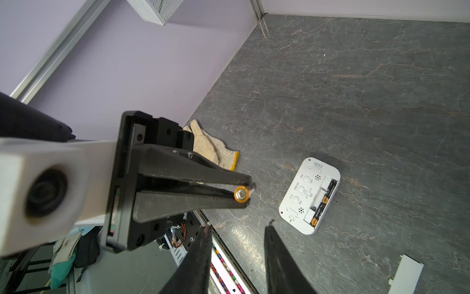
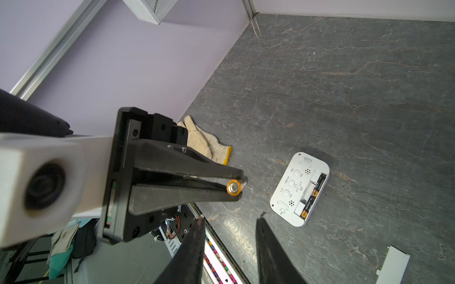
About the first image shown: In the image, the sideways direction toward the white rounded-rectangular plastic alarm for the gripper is right.
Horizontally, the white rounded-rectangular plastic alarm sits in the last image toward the right.
